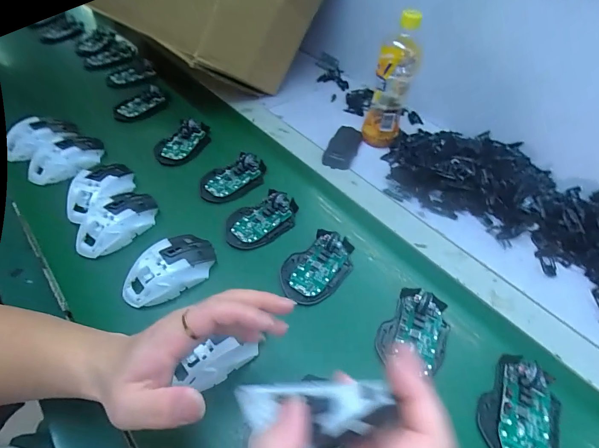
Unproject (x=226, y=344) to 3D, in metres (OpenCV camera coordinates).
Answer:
(-0.077, 0.127, 0.361)

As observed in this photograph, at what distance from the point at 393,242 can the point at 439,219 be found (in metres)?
0.097

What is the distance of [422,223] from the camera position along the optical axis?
0.530 meters

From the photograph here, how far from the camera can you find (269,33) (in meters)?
0.492

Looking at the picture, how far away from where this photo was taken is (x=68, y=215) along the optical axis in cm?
48.3

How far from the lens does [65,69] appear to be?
746 millimetres

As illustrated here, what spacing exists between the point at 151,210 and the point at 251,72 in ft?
1.097

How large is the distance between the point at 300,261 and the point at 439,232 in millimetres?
220

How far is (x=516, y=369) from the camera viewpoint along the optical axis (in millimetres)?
375

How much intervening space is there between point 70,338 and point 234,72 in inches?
20.56

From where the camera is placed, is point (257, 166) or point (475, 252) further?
point (257, 166)

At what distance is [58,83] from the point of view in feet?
2.274

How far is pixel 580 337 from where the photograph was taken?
0.419m

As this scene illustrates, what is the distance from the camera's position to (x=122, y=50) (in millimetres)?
805

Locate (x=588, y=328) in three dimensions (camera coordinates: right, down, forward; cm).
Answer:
(36.0, 13.0, 42.7)

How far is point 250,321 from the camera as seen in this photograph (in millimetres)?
253

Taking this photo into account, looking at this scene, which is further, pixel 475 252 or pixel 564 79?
pixel 564 79

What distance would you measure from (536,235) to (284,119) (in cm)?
48.5

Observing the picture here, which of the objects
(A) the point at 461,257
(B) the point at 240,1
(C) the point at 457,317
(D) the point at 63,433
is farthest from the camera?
(A) the point at 461,257

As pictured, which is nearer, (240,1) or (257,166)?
(240,1)

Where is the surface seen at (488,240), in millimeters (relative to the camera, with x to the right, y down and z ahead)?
(282, 25, 512)

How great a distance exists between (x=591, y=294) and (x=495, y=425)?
0.808 ft

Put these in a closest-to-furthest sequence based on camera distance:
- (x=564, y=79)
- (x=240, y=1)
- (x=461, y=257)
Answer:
(x=240, y=1) → (x=461, y=257) → (x=564, y=79)
